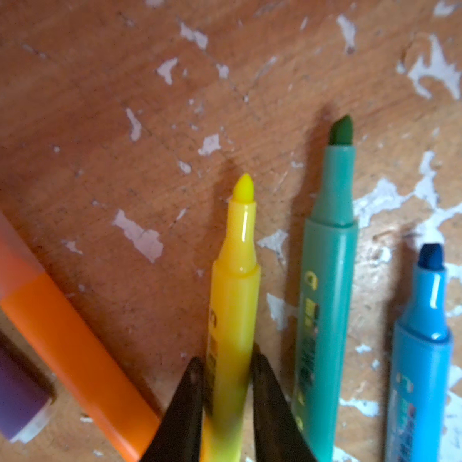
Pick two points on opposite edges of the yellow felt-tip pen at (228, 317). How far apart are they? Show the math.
Physical size ≈ 1.5 cm
Opposite edges: (208, 316), (256, 320)
Size in the image = √((256 − 208)² + (320 − 316)²) = 48 px
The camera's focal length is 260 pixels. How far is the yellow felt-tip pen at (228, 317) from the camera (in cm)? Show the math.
Distance from the camera = focal length × physical size / size in the image = 260 × 1.5 / 48 = 8.1 cm
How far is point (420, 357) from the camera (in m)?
0.078
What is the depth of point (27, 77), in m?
0.076
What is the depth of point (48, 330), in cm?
8.4
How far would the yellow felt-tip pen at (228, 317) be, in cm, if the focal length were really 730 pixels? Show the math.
Distance from the camera = focal length × physical size / size in the image = 730 × 1.5 / 48 = 22.8 cm
